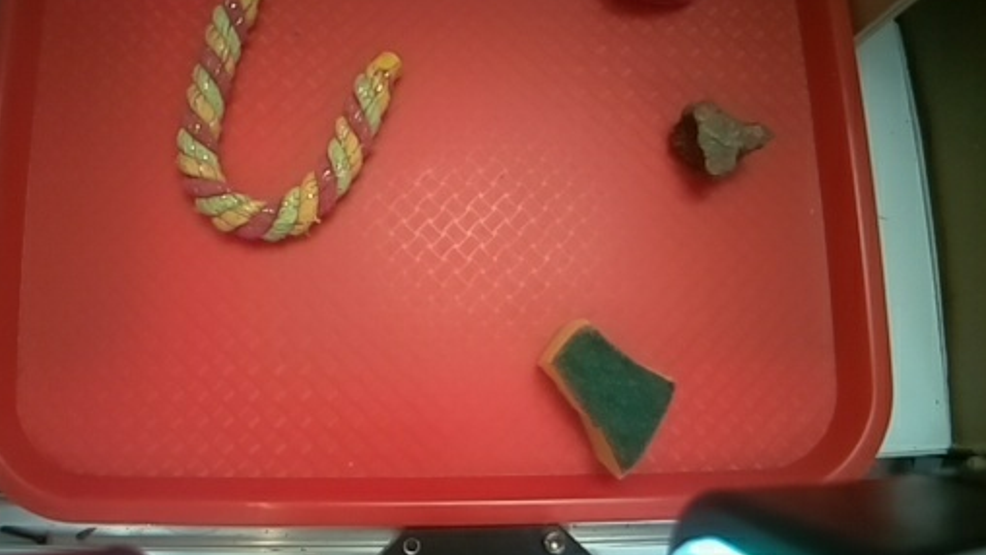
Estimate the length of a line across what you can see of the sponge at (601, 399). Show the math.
Physical span ~ 5.7 cm
Edges: (541, 357), (655, 436)
Span in the image = sqrt((655 - 541)**2 + (436 - 357)**2) = 139 px
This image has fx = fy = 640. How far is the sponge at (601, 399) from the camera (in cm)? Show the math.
Depth = focal length * physical span / span in the image = 640 * 5.7 / 139 = 26.2 cm
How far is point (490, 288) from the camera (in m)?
0.298
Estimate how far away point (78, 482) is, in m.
0.282
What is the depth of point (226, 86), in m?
0.300
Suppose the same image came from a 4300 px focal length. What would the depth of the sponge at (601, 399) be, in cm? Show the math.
Depth = focal length * physical span / span in the image = 4300 * 5.7 / 139 = 176.3 cm
